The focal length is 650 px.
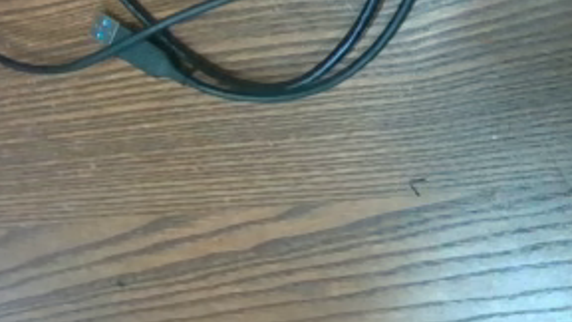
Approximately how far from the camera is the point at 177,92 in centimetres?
29.4

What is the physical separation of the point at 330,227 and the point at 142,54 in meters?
0.112

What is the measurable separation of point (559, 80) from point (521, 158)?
0.034 m

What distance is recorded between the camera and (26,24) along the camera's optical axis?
31.3cm

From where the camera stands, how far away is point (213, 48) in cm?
27.8

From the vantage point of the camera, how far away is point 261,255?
1.021ft

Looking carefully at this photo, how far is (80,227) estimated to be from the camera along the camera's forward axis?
35.3 cm

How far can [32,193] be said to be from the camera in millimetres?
357

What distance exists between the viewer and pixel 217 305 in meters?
0.336

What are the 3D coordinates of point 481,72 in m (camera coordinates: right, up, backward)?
(0.074, 0.033, -0.234)

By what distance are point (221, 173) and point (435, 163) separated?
10.1cm

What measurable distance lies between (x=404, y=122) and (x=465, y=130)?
2.5 cm

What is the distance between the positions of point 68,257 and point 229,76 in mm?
155

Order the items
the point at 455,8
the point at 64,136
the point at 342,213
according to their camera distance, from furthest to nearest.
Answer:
the point at 64,136 > the point at 342,213 > the point at 455,8

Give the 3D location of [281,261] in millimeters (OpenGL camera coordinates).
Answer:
(-1, -47, -308)

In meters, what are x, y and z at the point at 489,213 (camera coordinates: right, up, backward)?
(0.083, -0.021, -0.255)

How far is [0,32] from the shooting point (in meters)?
0.322

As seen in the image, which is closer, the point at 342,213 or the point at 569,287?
the point at 569,287

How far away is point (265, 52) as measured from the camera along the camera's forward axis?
268 millimetres

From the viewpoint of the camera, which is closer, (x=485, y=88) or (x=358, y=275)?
(x=485, y=88)

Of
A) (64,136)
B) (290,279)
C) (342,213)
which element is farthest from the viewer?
(64,136)

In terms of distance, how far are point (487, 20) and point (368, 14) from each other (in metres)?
0.044
